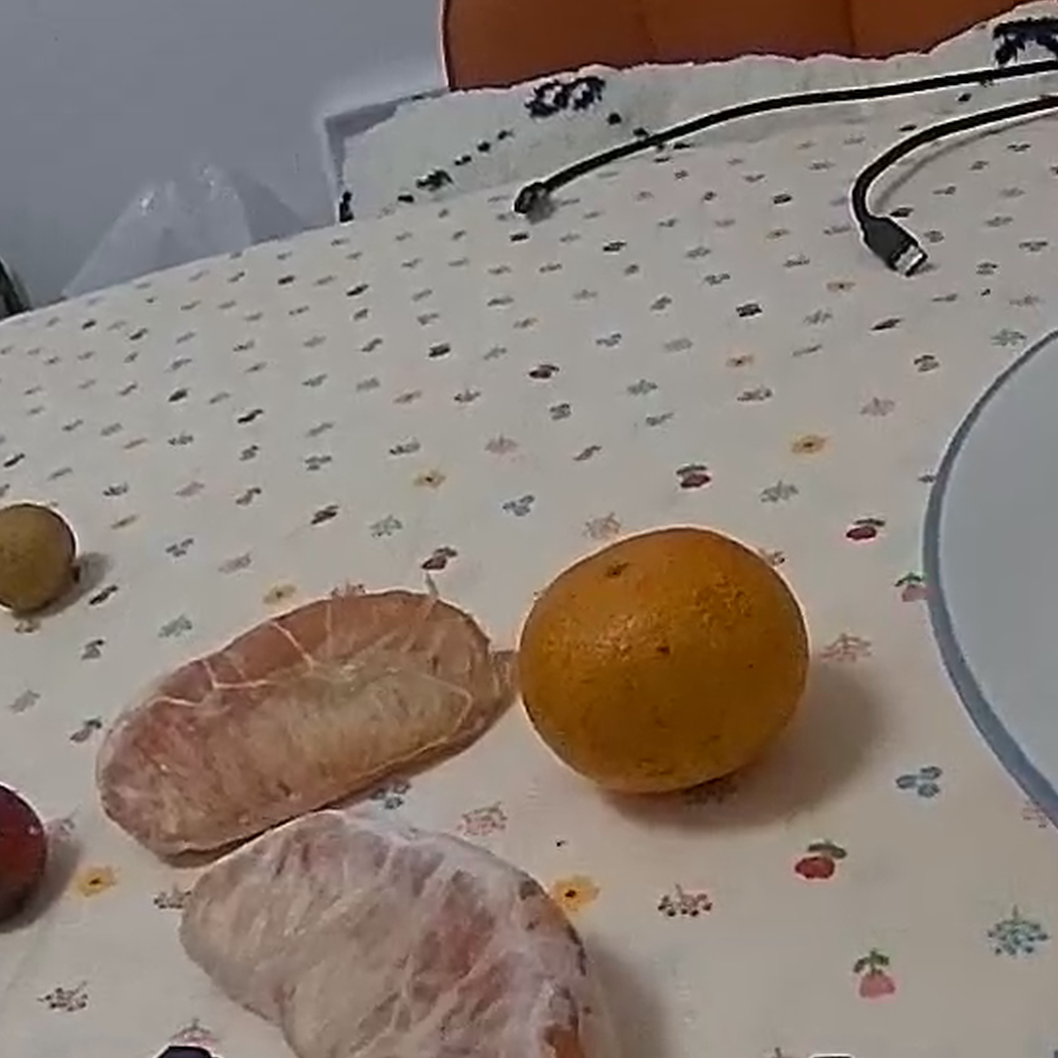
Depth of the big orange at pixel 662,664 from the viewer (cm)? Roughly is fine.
Approximately 21 centimeters
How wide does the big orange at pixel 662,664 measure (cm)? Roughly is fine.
Approximately 4 centimeters
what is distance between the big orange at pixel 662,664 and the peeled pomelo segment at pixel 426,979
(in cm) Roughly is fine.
Approximately 6 centimeters
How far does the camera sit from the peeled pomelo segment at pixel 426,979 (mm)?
Approximately 187 millimeters
